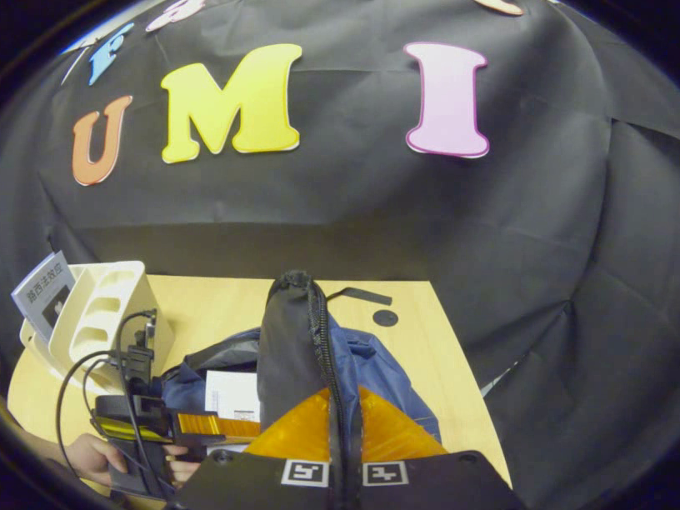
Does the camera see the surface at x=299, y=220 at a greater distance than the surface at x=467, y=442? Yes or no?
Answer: Yes.
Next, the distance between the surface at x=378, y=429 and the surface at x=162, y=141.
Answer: Taking depth into account, the surface at x=378, y=429 and the surface at x=162, y=141 are 762 mm apart.
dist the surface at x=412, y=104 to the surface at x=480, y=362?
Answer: A string stretched from the surface at x=412, y=104 to the surface at x=480, y=362 would measure 826 mm.
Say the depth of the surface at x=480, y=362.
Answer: The distance between the lens and the surface at x=480, y=362 is 728 mm.
